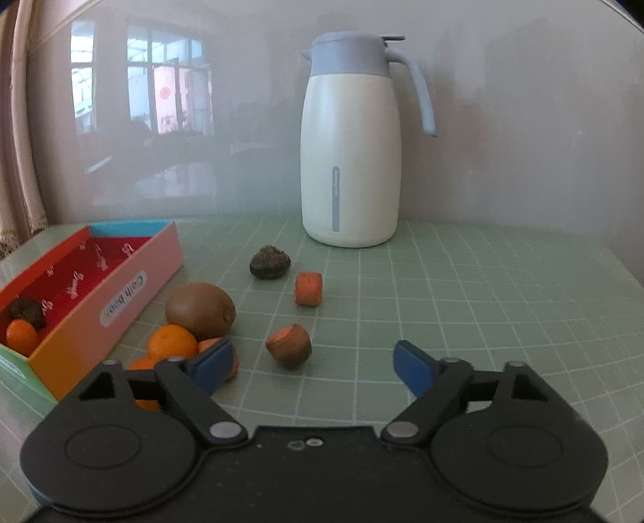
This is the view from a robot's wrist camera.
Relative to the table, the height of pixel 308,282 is 26 millimetres.
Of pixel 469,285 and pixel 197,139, pixel 197,139 is higher.
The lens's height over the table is 170 millimetres.
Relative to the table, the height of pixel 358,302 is 0 millimetres.
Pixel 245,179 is 56 millimetres above the table.
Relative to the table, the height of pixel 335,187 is 79 millimetres.
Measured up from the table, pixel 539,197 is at 61 millimetres.
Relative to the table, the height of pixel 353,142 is 131 millimetres.
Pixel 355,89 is 193 millimetres above the table.
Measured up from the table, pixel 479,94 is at 215 millimetres.
